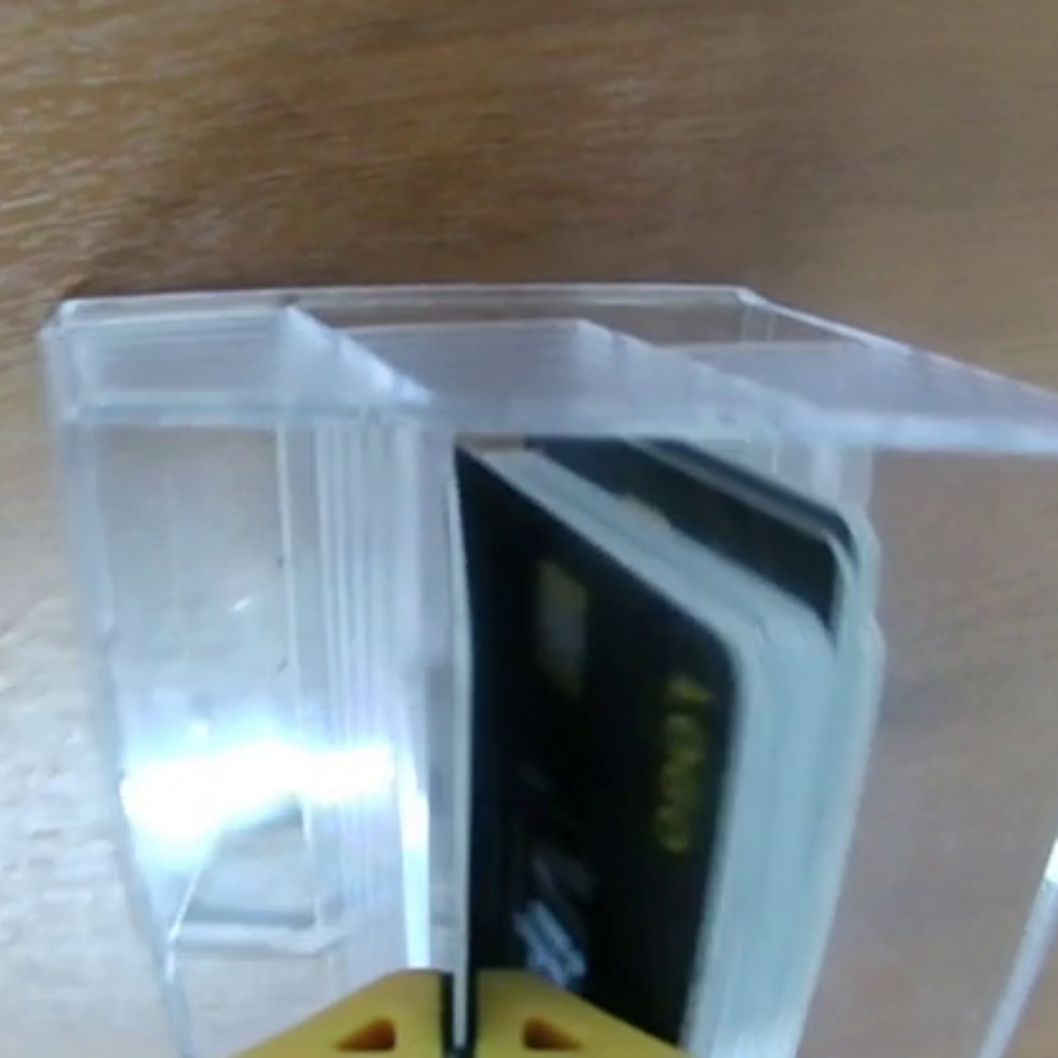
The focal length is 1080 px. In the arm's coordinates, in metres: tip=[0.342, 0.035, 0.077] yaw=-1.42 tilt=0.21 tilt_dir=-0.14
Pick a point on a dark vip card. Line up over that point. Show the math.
Dark vip card: pixel (606, 690)
Where the gripper would land: (477, 668)
Gap right in the image ≈ 0.008 m
Gap up in the image ≈ 0.027 m, ignoring height (the point only appears below the landing spot because of the viewpoint)
Image right, in the arm's axes = (cos(yaw), sin(yaw)) = (cos(-1.42), sin(-1.42)) = (0.150, -0.989)
Image up, in the arm's axes = (-sin(yaw), cos(yaw)) = (0.989, 0.150)
Move = gap right × image right + gap up × image up = 0.008 × (0.150, -0.989) + 0.027 × (0.989, 0.150) = (0.028, -0.004) m
New position = tip + move = (0.342, 0.035) + (0.028, -0.004) = (0.370, 0.031) m
Length of the move = √(0.028² + (-0.004)²) = 0.028 m
Lined up before the move (within 0.02 m)? 0.028 ≥ 0.02, so no
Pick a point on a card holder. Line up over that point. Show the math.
Card holder: pixel (260, 443)
Where the gripper would land: (477, 668)
Gap right in the image ≈ -0.029 m
Gap up in the image ≈ 0.035 m
Image right, in the arm's axes = (cos(yaw), sin(yaw)) = (cos(-1.42), sin(-1.42)) = (0.150, -0.989)
Image up, in the arm's axes = (-sin(yaw), cos(yaw)) = (0.989, 0.150)
Move = gap right × image right + gap up × image up = -0.029 × (0.150, -0.989) + 0.035 × (0.989, 0.150) = (0.030, 0.034) m
New position = tip + move = (0.342, 0.035) + (0.030, 0.034) = (0.372, 0.069) m
Length of the move = √(0.030² + 0.034²) = 0.045 m
Lined up before the move (within 0.02 m)? 0.045 ≥ 0.02, so no
